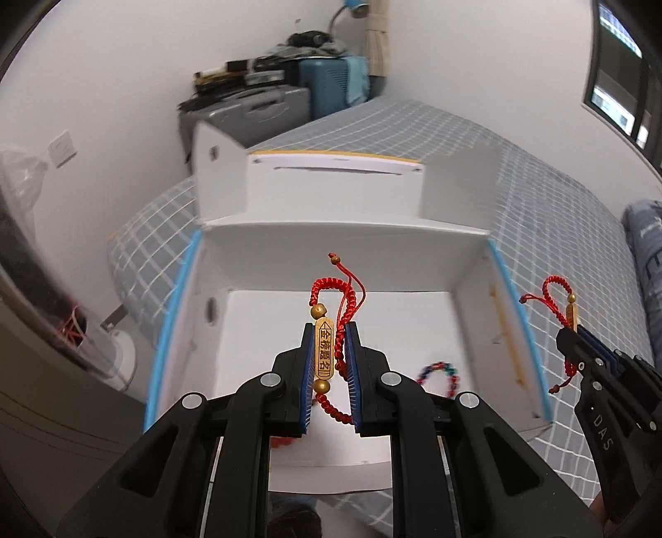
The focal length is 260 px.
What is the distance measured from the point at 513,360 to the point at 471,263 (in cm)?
14.2

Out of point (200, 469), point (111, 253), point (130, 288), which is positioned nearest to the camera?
point (200, 469)

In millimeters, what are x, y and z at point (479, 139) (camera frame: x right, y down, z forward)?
(621, -545, 811)

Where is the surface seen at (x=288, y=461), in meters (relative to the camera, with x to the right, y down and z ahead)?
(-0.043, 0.199, 0.210)

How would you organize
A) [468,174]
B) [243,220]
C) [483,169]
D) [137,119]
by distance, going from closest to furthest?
[243,220] < [483,169] < [468,174] < [137,119]

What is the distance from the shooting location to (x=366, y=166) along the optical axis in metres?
0.45

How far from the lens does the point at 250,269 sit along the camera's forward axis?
30.1 cm

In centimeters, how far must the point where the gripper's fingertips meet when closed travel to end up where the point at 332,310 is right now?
19.5

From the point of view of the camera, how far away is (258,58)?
0.72 metres

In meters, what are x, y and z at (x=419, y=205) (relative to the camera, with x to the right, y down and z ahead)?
(0.180, -0.132, 0.474)

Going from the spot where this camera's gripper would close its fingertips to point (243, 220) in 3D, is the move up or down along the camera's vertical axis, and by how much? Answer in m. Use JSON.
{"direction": "up", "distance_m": 0.088}

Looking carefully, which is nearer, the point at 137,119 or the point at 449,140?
the point at 137,119

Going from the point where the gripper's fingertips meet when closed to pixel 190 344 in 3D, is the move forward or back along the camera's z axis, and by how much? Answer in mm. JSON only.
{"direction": "forward", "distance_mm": 77}

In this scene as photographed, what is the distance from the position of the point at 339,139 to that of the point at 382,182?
0.37m

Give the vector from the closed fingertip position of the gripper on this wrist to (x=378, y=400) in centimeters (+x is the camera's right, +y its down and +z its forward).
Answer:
(1.5, 0.4, -6.1)

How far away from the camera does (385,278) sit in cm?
32.2

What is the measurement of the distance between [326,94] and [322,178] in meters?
0.67

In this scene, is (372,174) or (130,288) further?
(372,174)

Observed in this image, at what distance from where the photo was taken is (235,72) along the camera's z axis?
649mm

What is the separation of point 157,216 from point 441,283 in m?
0.53

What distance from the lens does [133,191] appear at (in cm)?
68.7

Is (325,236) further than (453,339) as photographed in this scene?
No

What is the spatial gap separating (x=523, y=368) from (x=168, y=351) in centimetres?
32.5

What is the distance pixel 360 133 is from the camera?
0.77 meters

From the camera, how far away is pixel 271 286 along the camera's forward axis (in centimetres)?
33.0

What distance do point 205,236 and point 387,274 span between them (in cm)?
22.2

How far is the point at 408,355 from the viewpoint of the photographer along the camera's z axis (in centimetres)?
29.2
